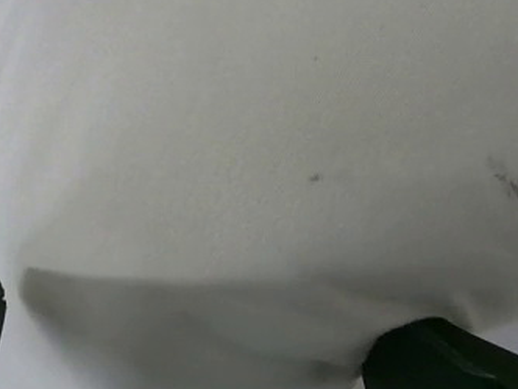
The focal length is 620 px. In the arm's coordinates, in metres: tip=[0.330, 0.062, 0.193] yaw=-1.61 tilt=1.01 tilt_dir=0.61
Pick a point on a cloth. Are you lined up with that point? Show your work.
Cloth: pixel (253, 107)
Going straight down, the gripper lands at: (172, 291)
Gap right in the image ≈ 0.030 m
Gap up in the image ≈ 0.043 m
Image right, in the arm's axes = (cos(yaw), sin(yaw)) = (cos(-1.61), sin(-1.61)) = (-0.039, -0.999)
Image up, in the arm's axes = (-sin(yaw), cos(yaw)) = (0.999, -0.039)
Move = gap right * image right + gap up * image up = 0.030 * (-0.039, -0.999) + 0.043 * (0.999, -0.039) = (0.042, -0.032) m
Target = tip + move = (0.330, 0.062) + (0.042, -0.032) = (0.372, 0.030) m
Distance to move = sqrt(0.042^2 + (-0.032)^2) = 0.053 m
Lined up (within 0.02 m)? 0.053 >= 0.02, so no
